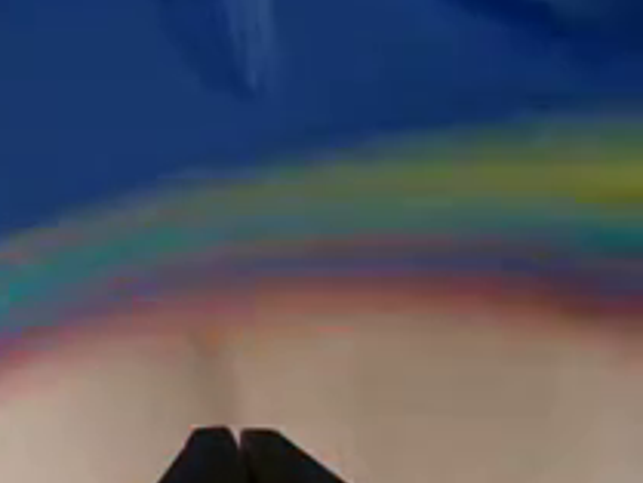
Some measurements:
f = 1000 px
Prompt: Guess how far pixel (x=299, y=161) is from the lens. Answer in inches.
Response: That's 3.2 in.

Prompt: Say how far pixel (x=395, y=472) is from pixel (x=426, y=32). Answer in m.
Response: About 0.084 m apart.

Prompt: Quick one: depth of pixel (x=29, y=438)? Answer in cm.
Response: Depth: 15.9 cm.

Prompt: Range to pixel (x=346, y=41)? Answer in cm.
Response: Its depth is about 7.8 cm.

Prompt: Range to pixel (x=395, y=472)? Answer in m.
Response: Close to 0.146 m.

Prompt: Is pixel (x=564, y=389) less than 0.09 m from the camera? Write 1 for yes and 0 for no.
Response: 0

